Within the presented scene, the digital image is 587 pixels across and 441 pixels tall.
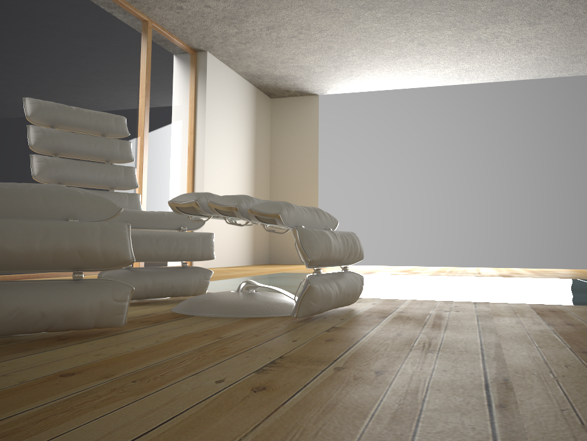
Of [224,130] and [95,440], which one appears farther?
[224,130]

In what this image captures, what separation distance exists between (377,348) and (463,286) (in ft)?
8.00

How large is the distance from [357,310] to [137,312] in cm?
81

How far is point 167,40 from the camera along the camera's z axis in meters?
5.78

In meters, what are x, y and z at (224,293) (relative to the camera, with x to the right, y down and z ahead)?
(-0.26, 0.27, 2.12)

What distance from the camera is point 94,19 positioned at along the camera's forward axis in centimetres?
465

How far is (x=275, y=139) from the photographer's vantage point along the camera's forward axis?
8.25 m

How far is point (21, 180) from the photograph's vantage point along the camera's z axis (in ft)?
12.9

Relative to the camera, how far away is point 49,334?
59.6 inches

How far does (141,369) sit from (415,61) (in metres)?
6.13

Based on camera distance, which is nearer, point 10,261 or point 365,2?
point 10,261

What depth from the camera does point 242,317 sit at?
190cm

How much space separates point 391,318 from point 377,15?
4090 millimetres

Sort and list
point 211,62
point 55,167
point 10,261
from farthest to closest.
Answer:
point 211,62 > point 55,167 > point 10,261

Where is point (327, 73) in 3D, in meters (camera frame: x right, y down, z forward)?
(0.44, -1.87, 7.06)

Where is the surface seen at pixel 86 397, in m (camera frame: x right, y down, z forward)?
(-0.32, 0.27, 0.89)

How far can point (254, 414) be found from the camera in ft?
2.64

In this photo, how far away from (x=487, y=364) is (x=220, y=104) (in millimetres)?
5871

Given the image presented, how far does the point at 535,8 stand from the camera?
5068mm

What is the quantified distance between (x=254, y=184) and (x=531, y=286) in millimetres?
4655

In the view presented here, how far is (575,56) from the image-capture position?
20.8ft

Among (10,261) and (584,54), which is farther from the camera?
(584,54)

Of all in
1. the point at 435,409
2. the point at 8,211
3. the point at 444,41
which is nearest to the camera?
the point at 435,409
